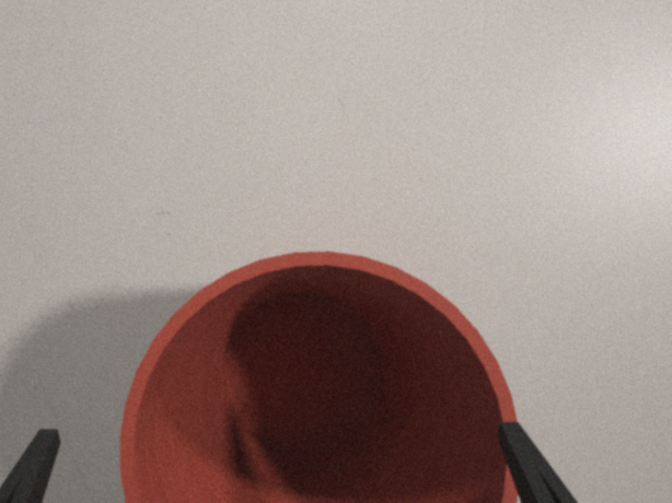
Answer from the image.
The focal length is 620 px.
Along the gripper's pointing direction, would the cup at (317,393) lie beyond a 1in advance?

Yes.

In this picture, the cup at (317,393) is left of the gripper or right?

Right.

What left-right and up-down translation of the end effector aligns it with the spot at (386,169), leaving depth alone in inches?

Right: 1.6in / up: 0.4in.

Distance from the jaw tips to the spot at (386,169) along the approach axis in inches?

4.2in.

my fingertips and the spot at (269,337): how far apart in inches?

3.3in.

